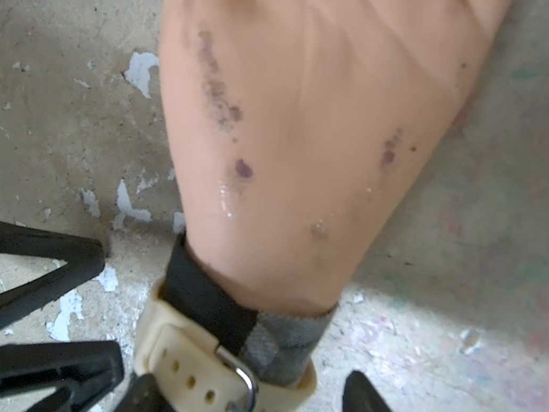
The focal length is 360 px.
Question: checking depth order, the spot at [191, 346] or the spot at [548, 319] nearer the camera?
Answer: spot at [191, 346]

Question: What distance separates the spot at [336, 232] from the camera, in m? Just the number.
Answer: 0.106

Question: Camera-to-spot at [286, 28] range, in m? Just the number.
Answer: 0.094

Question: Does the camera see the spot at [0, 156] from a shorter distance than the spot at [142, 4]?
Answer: No.

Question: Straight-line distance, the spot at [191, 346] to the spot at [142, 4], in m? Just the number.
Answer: 0.126

